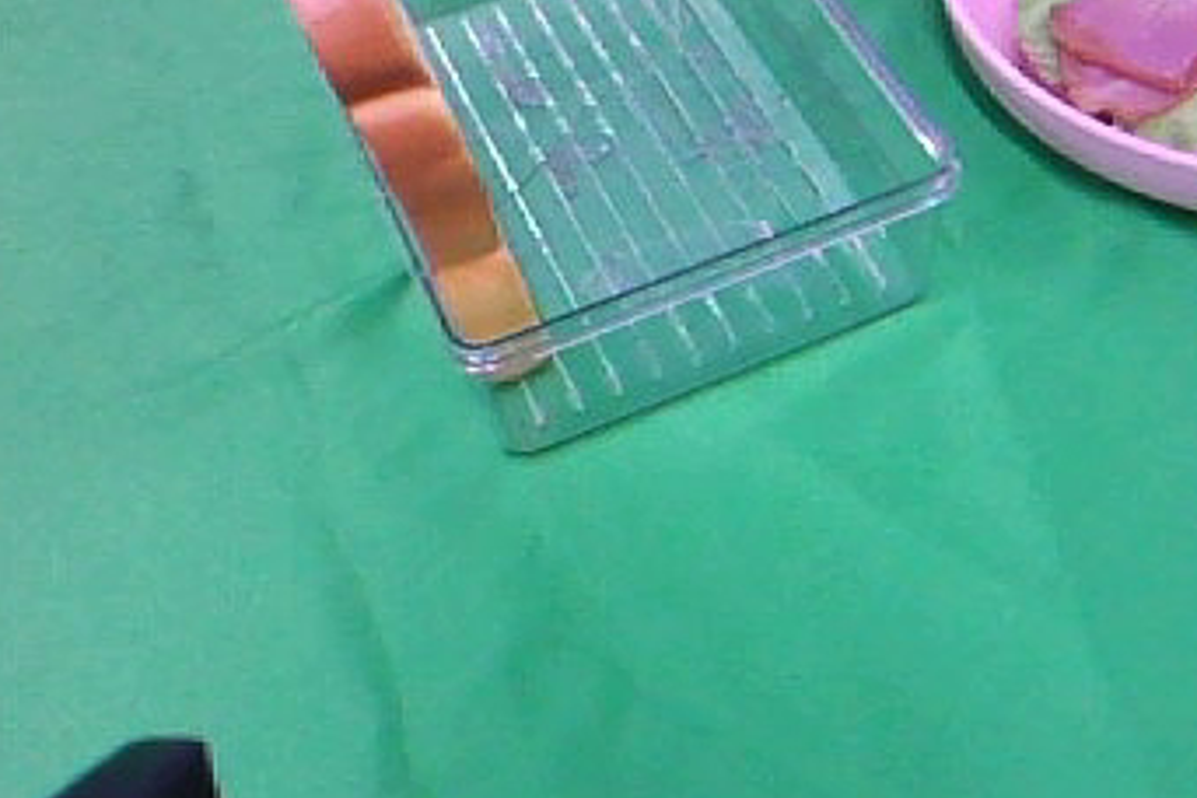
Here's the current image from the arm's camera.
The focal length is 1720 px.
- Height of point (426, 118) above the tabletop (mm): 92
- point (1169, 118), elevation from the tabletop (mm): 23
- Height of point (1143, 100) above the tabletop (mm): 25
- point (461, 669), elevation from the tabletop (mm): 0
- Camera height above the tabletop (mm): 353
